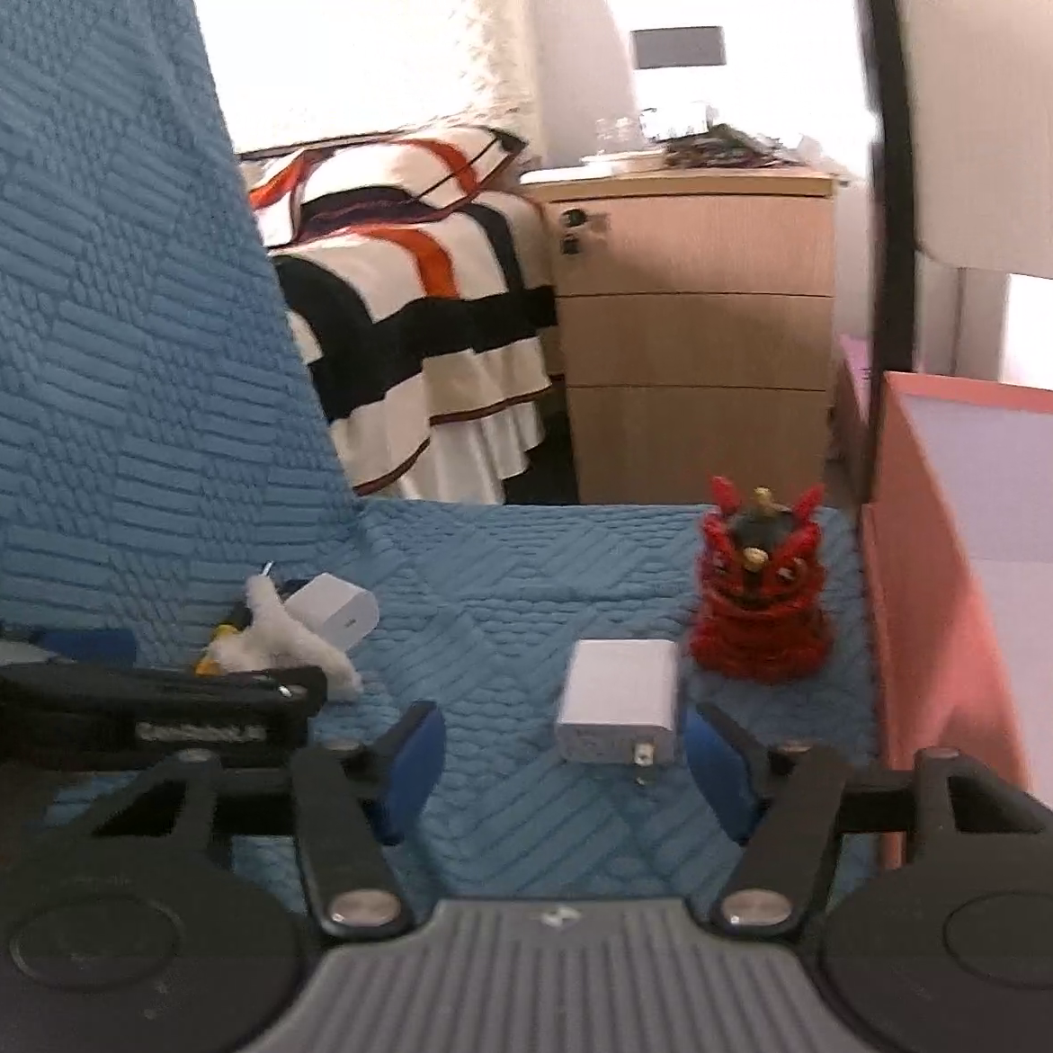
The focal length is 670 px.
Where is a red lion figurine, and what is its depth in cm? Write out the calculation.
Position in the image: (764, 627)
Endpoints: (699, 577), (823, 586)
Size in pixels = √((823 - 699)² + (586 - 577)²) = 124 px
True size ≈ 6.2 cm
Depth = focal length × true size / size in pixels = 670 × 6.2 / 124 = 33.5 cm
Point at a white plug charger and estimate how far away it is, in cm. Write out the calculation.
Position in the image: (620, 696)
Endpoints: (562, 700), (675, 705)
Size in pixels = √((675 - 562)² + (705 - 700)²) = 113 px
True size ≈ 5.4 cm
Depth = focal length × true size / size in pixels = 670 × 5.4 / 113 = 32.0 cm
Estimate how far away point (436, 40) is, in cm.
97.7
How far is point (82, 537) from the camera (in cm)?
29.6
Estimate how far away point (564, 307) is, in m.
0.964
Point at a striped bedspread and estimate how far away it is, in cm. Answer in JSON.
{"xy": [419, 326], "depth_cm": 72.0}
